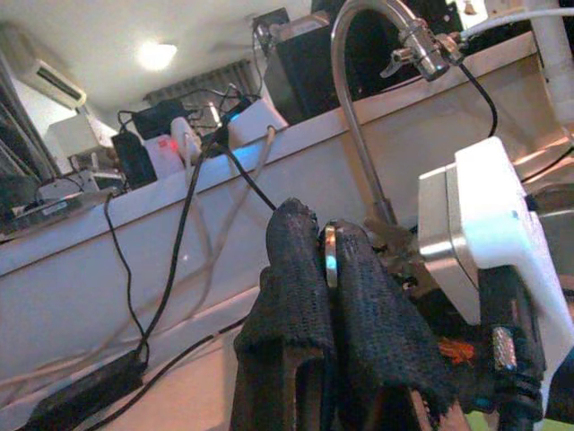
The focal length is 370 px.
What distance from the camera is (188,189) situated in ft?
1.56

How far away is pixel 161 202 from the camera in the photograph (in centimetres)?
48.0

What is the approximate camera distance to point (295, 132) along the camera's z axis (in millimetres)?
518

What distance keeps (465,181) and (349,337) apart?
6.7cm

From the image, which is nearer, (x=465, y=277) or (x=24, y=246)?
(x=465, y=277)

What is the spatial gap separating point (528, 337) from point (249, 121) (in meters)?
0.45

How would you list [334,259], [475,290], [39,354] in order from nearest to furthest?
[334,259]
[475,290]
[39,354]

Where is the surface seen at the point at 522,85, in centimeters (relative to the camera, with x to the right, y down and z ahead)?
(40.2, -22.7, 60.8)

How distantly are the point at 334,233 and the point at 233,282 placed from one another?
18.02 inches

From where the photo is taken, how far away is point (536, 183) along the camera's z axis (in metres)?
0.59

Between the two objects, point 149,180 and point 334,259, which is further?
point 149,180

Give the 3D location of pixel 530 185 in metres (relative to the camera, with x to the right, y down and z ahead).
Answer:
(0.402, -0.052, 0.588)

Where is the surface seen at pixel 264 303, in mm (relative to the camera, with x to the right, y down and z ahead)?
(-5, 16, 67)

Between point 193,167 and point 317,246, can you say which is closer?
point 317,246

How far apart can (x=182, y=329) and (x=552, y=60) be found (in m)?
0.67

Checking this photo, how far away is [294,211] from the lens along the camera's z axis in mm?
89

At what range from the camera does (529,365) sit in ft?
0.25

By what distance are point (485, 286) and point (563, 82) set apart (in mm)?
605

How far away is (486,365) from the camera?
0.08 metres

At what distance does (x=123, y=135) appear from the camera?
52.3 centimetres

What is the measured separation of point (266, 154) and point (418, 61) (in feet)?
0.78

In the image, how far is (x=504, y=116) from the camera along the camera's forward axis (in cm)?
60.7

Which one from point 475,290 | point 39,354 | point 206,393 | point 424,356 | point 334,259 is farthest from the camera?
point 39,354
